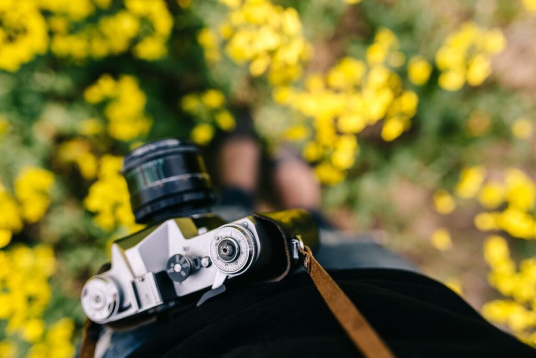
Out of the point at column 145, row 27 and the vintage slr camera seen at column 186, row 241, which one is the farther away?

the point at column 145, row 27

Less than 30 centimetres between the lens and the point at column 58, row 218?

no

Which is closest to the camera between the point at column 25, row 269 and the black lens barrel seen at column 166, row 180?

the black lens barrel seen at column 166, row 180

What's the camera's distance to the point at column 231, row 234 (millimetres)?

around 287 millimetres

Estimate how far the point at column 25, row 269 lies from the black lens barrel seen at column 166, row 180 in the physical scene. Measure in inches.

around 7.5 inches

